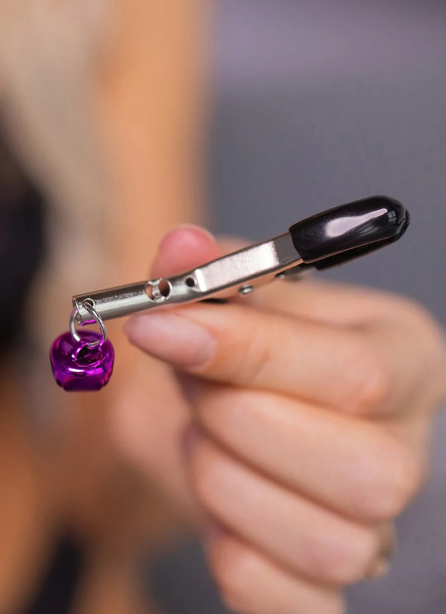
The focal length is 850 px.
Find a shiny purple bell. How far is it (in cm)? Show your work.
Location: (82, 361)
Endpoints: (49, 357), (112, 365)
Span in pixels = √((112 − 49)² + (365 − 357)²) = 64 px
Real span ≈ 1.2 cm
Distance = focal length × real span ÷ span in pixels = 850 × 1.2 ÷ 64 = 15.9 cm
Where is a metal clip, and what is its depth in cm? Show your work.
Location: (261, 259)
Endpoints: (77, 318), (407, 213)
Span in pixels = √((407 − 77)² + (318 − 213)²) = 346 px
Real span ≈ 6.4 cm
Distance = focal length × real span ÷ span in pixels = 850 × 6.4 ÷ 346 = 15.7 cm
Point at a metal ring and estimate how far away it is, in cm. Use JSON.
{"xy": [97, 321], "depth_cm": 16.0}
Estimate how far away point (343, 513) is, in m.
0.21
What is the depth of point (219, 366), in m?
0.18
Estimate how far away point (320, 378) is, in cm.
19.8
